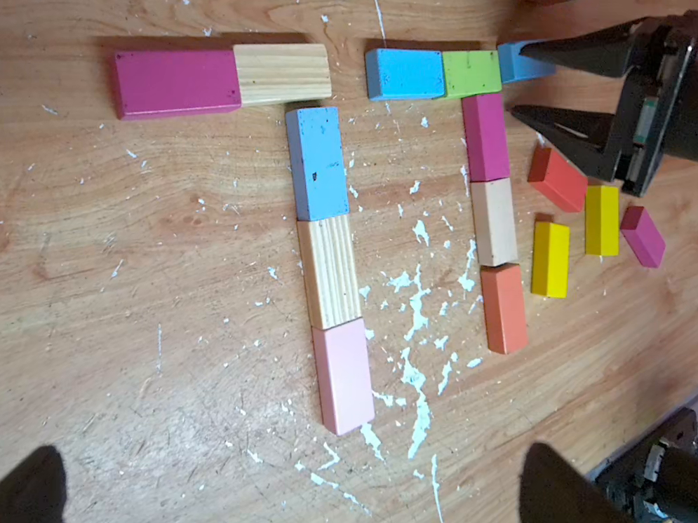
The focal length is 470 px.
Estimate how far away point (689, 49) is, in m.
0.281
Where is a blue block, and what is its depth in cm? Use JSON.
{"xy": [310, 123], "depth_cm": 26.9}
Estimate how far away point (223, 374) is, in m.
0.255
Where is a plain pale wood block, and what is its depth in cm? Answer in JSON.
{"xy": [282, 71], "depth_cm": 26.0}
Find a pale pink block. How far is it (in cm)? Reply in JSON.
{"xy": [343, 343], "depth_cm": 28.1}
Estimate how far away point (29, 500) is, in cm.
8.4
